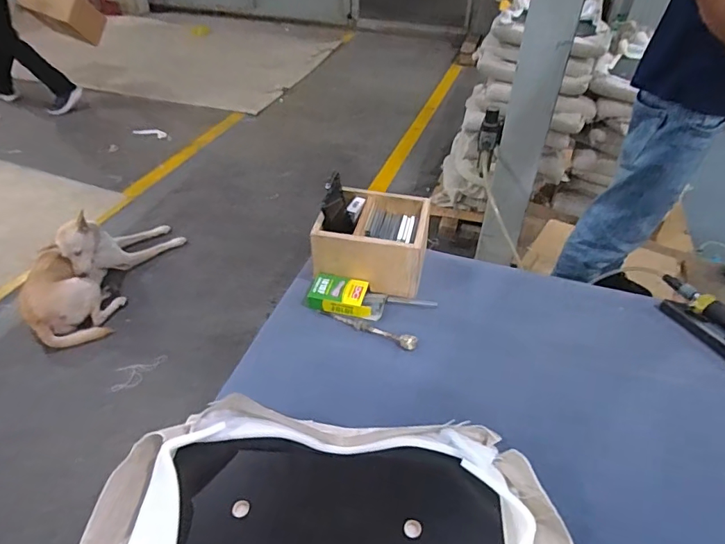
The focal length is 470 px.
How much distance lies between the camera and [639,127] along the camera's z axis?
44.47 inches

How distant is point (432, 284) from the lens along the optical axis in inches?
39.59

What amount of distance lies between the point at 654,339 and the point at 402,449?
0.567m

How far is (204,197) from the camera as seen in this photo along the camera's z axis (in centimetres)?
260.8

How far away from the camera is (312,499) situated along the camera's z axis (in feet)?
2.027

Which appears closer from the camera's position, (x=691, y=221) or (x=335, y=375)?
(x=335, y=375)

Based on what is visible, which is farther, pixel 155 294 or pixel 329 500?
pixel 155 294

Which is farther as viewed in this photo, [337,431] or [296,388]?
[296,388]

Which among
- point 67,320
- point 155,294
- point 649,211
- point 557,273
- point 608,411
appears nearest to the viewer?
point 608,411

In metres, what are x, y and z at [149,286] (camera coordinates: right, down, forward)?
(-0.967, 0.065, 2.145)

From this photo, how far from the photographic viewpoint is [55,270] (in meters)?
1.923

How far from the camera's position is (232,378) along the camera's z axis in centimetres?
86.9

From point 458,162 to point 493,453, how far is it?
6.353 ft

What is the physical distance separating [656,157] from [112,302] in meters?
2.023

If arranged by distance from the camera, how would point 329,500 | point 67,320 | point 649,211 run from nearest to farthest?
point 329,500, point 649,211, point 67,320

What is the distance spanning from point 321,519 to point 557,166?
1.989 metres

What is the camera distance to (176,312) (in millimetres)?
2038

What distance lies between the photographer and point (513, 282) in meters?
1.030

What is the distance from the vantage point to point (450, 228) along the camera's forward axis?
2365 millimetres

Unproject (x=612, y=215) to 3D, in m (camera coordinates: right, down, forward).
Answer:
(0.658, -0.149, 1.240)

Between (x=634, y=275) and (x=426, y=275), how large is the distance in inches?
40.04

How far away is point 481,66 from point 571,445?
5.687ft

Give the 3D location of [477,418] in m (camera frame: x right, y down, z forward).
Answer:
(0.199, 0.254, 0.819)
